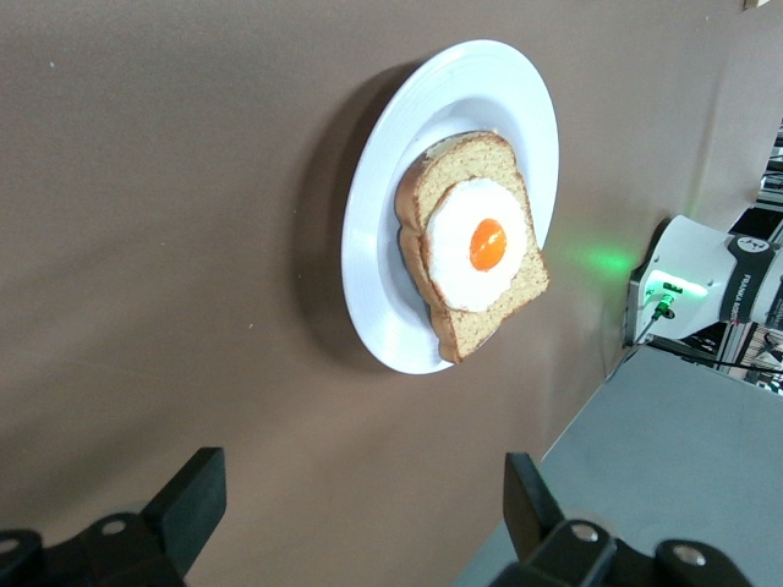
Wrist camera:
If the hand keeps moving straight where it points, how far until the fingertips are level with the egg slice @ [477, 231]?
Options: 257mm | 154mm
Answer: 154mm
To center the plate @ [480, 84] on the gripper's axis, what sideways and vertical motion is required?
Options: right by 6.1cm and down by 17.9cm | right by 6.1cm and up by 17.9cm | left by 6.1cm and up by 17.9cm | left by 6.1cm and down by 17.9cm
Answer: right by 6.1cm and up by 17.9cm
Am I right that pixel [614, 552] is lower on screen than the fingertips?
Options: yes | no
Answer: yes
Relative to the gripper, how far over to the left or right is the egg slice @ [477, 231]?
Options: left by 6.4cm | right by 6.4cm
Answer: right by 6.4cm
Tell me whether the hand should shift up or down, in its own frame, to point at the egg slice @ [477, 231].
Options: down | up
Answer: up
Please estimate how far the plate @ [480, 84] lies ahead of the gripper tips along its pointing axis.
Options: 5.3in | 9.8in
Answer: 5.3in
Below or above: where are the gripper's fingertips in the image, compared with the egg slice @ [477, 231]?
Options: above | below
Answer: below
